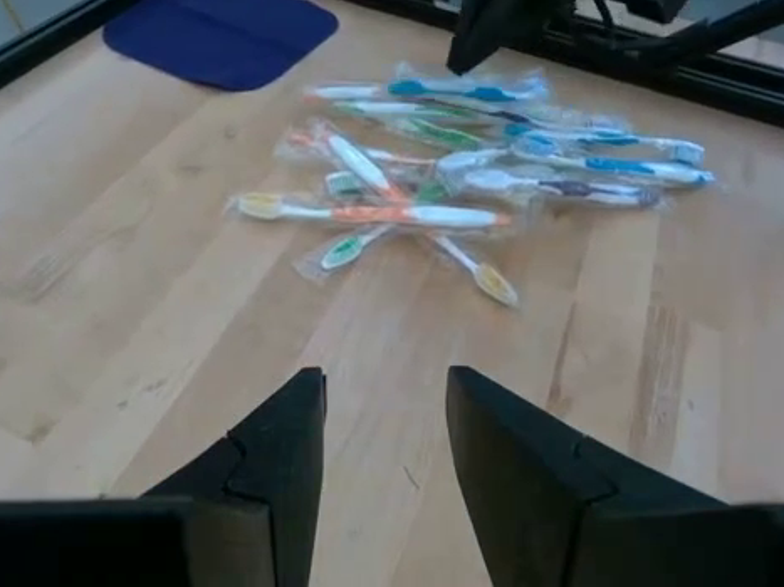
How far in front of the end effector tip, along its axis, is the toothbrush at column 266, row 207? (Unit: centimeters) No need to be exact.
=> Still 29 cm.
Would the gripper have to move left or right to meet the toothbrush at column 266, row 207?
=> It's left for the toothbrush at column 266, row 207.
